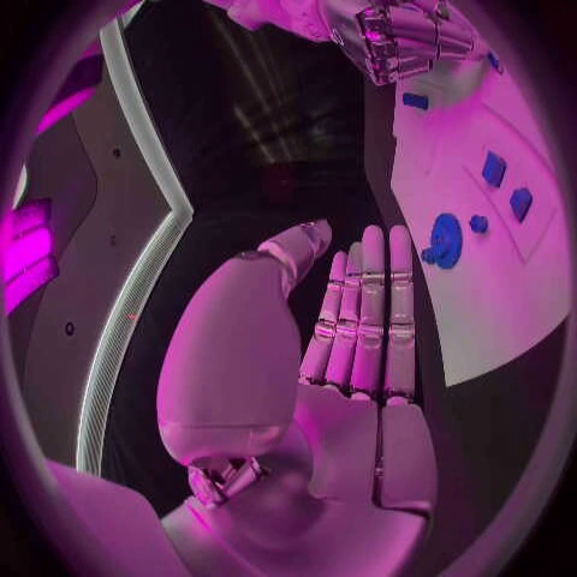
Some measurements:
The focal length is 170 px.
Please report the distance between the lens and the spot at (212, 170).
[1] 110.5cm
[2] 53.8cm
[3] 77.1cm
[1] 110.5cm
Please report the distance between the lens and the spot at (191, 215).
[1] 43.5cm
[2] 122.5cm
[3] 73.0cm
[2] 122.5cm
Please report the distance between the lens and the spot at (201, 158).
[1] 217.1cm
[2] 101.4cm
[2] 101.4cm
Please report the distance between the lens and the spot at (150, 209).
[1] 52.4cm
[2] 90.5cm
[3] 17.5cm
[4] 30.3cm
[2] 90.5cm
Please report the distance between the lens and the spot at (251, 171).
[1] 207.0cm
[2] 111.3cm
[2] 111.3cm
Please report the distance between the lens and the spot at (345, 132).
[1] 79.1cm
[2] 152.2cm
[1] 79.1cm
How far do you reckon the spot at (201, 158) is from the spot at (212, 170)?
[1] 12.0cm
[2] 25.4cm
[1] 12.0cm
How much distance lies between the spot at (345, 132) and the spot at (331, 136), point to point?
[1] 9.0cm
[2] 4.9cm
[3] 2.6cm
[1] 9.0cm
